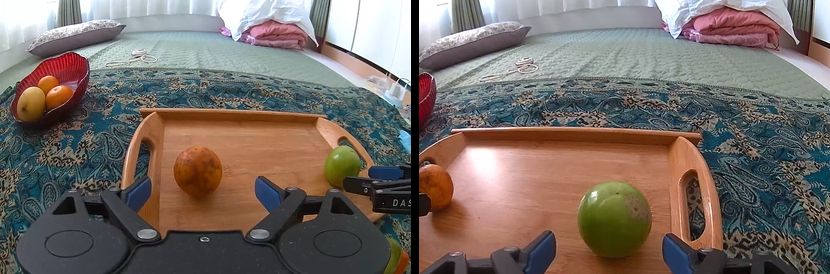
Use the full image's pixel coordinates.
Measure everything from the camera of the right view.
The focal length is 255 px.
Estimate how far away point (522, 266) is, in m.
0.09
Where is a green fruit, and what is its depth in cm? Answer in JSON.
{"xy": [614, 219], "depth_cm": 17.3}
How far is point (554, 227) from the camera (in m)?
0.23
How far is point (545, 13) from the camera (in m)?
1.38
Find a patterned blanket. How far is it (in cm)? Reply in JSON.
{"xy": [783, 169], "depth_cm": 27.8}
